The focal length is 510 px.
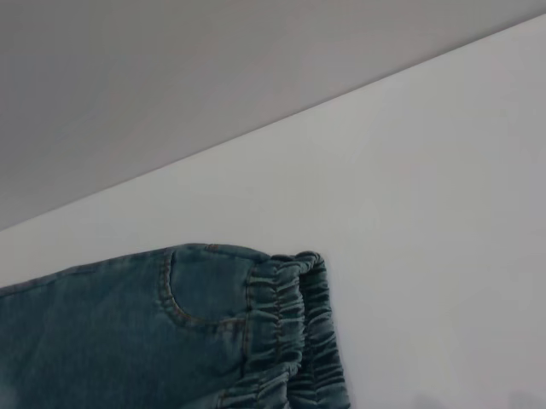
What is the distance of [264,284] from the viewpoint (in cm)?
35.5

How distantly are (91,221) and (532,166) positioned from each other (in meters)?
0.39

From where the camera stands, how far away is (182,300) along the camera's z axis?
1.279 ft

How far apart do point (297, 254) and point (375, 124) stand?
0.14m

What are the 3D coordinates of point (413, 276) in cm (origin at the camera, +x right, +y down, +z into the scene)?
(8.9, 4.7, 34.2)

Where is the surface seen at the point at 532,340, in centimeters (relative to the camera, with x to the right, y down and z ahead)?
(14.3, 7.6, 29.4)

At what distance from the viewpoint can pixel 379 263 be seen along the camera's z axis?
35.8 cm

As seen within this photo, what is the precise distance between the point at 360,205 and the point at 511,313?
132 mm

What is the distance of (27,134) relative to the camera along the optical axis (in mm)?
453

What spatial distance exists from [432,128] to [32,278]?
38.2cm

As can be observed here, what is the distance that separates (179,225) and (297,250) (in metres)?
0.12

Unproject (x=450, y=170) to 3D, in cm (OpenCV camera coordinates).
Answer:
(12.7, -2.6, 38.3)

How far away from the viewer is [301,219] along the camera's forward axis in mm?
408

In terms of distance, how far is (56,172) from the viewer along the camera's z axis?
0.50m

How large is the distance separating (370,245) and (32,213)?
36.5 cm

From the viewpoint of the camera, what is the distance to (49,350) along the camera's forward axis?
0.41 meters

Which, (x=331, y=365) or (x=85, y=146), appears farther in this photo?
(x=85, y=146)

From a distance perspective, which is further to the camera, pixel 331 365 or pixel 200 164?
pixel 200 164

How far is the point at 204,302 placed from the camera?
38.0 centimetres

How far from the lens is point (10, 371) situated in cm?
41.8

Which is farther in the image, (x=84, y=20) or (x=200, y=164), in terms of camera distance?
(x=200, y=164)
